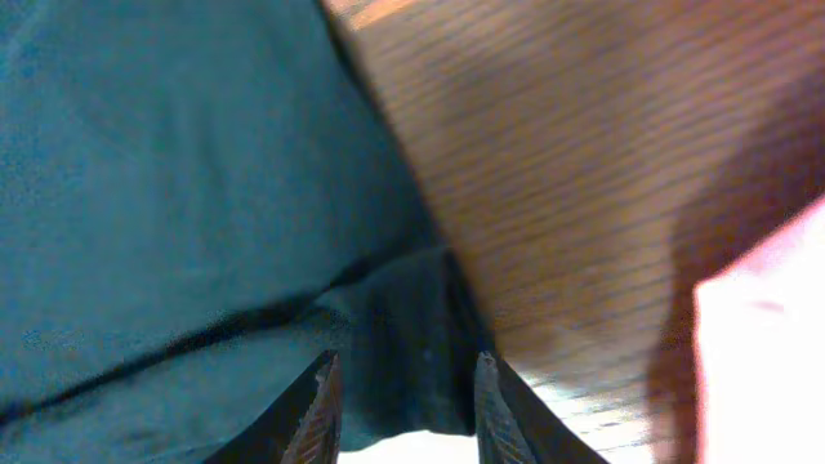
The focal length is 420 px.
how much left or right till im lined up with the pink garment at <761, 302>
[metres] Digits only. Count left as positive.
-0.072
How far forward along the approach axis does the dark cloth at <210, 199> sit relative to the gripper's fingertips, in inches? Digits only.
2.3
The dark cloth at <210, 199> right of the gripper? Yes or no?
No.
